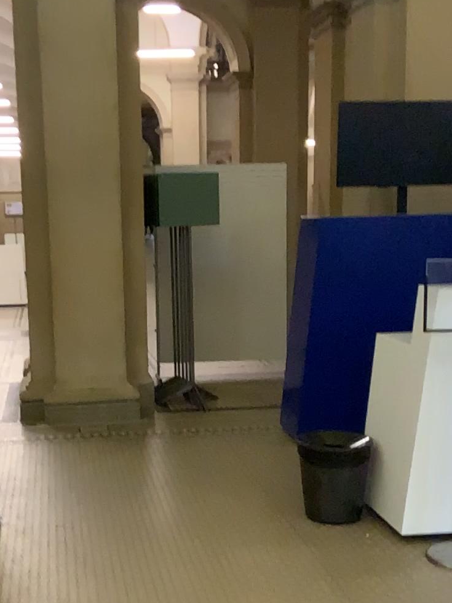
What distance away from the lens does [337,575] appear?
13.2ft

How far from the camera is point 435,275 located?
167 inches

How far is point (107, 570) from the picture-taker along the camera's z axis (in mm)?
4068

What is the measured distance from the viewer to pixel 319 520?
4.64 m
